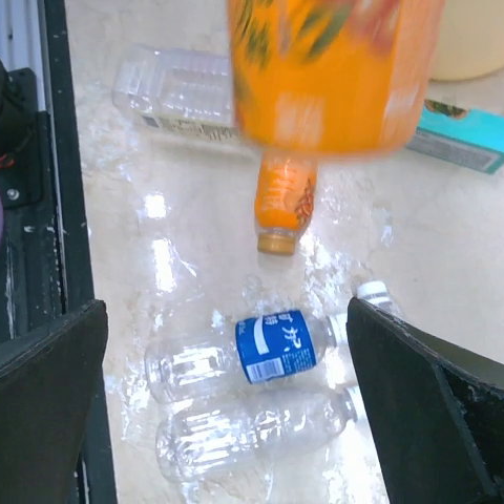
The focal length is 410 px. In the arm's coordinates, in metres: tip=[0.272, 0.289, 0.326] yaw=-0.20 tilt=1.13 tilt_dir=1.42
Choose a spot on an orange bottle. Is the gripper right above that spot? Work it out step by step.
Orange bottle: pixel (288, 179)
Going straight down, the gripper lands at: (256, 344)
Gap right in the picture ≈ 0.035 m
Gap up in the picture ≈ 0.167 m
Picture right, in the arm's axes = (cos(yaw), sin(yaw)) = (cos(-0.20), sin(-0.20)) = (0.980, -0.199)
Picture up, in the arm's axes = (-sin(yaw), cos(yaw)) = (0.199, 0.980)
Move = gap right × picture right + gap up × picture up = 0.035 × (0.980, -0.199) + 0.167 × (0.199, 0.980) = (0.068, 0.157) m
Target = tip + move = (0.272, 0.289) + (0.068, 0.157) = (0.340, 0.446) m
Length of the move = √(0.068² + 0.157²) = 0.171 m
Lined up (within 0.02 m)? 0.171 ≥ 0.02, so no
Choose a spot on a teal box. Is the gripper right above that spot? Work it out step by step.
Teal box: pixel (475, 139)
Going straight down, the gripper lands at: (256, 344)
Gap right in the picture ≈ 0.231 m
Gap up in the picture ≈ 0.206 m
Picture right, in the arm's axes = (cos(yaw), sin(yaw)) = (cos(-0.20), sin(-0.20)) = (0.980, -0.199)
Picture up, in the arm's axes = (-sin(yaw), cos(yaw)) = (0.199, 0.980)
Move = gap right × picture right + gap up × picture up = 0.231 × (0.980, -0.199) + 0.206 × (0.199, 0.980) = (0.267, 0.156) m
Target = tip + move = (0.272, 0.289) + (0.267, 0.156) = (0.539, 0.445) m
Length of the move = √(0.267² + 0.156²) = 0.309 m
Lined up (within 0.02 m)? 0.309 ≥ 0.02, so no
